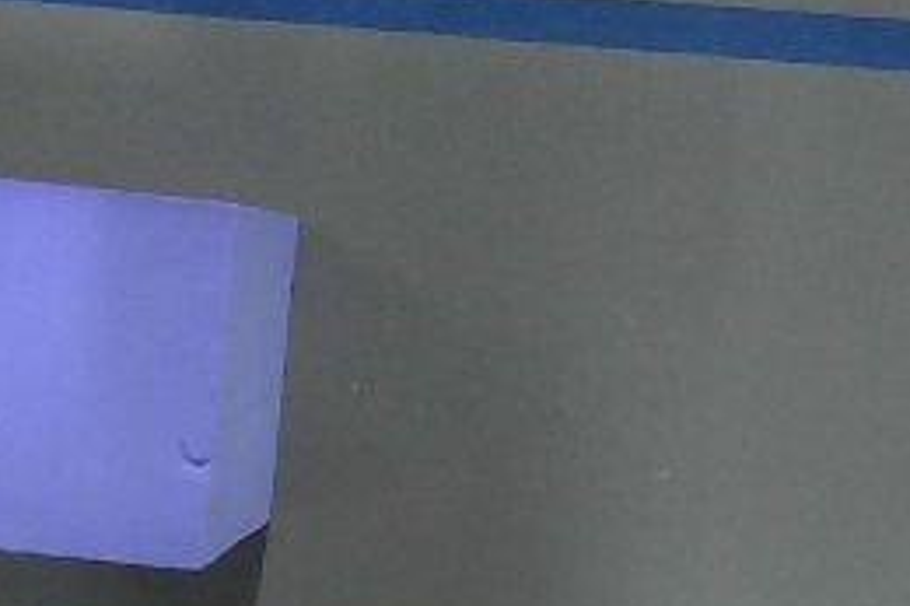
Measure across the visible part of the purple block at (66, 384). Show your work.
Actual size ~ 5.9 cm
Edges: (49, 551), (87, 192)
Apparent size = sqrt((87 - 49)**2 + (551 - 192)**2) = 361 px
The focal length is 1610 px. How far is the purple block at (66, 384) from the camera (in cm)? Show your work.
Depth = focal length * actual size / apparent size = 1610 * 5.9 / 361 = 26.3 cm
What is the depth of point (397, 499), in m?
0.320
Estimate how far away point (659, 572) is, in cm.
31.7
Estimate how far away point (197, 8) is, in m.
0.323
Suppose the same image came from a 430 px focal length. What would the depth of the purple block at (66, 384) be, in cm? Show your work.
Depth = focal length * actual size / apparent size = 430 * 5.9 / 361 = 7.0 cm
